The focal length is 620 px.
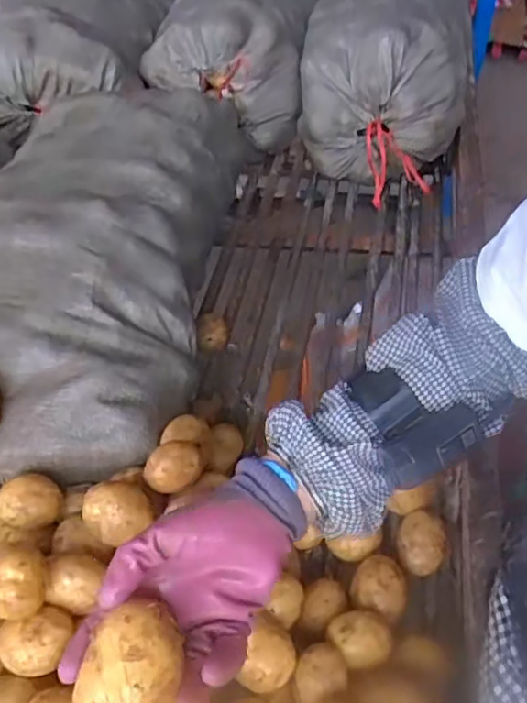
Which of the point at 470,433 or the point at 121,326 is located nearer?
the point at 470,433

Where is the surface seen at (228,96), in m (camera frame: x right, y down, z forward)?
(-0.057, -0.441, 1.130)

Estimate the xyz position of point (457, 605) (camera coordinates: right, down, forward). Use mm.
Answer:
(215, 281, 655)

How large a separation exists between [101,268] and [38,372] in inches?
6.02

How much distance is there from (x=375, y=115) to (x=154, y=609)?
0.94 m

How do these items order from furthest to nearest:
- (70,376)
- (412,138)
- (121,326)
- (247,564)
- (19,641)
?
(412,138) → (121,326) → (70,376) → (19,641) → (247,564)

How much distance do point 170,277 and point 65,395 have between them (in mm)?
217

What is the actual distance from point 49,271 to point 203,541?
45.9cm

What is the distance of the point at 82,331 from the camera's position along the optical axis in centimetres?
73.0

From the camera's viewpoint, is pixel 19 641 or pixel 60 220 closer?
pixel 19 641

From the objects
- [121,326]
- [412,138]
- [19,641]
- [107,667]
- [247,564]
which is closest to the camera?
[107,667]

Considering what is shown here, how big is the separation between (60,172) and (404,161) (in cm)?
58.8

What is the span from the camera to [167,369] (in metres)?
0.75

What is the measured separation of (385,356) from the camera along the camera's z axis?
45.2cm

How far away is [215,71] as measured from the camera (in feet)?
3.75

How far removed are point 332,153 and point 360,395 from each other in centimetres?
81.0

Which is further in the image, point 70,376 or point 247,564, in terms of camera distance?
point 70,376

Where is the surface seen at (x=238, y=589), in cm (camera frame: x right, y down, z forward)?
(-1.6, 15.5, 39.7)

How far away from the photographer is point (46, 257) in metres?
0.75

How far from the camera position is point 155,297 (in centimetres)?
77.3

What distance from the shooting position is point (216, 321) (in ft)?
2.99

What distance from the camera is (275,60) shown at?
115.8 centimetres

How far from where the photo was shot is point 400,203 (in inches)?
44.87
